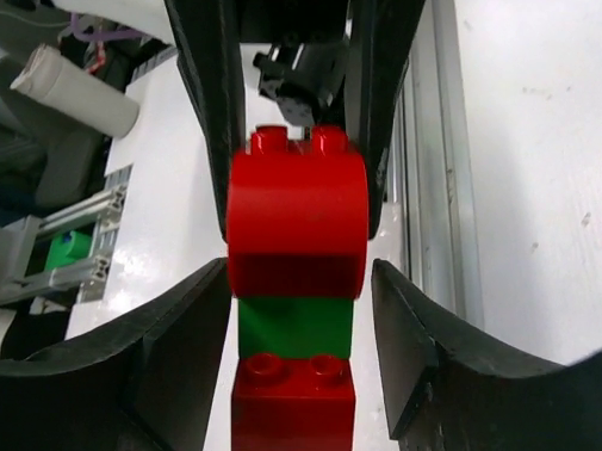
max dimension of the green brick located at (298, 328) = 0.030 metres.
Euclidean distance the green brick located at (298, 328) to the green lego located at (70, 247) = 0.793 metres.
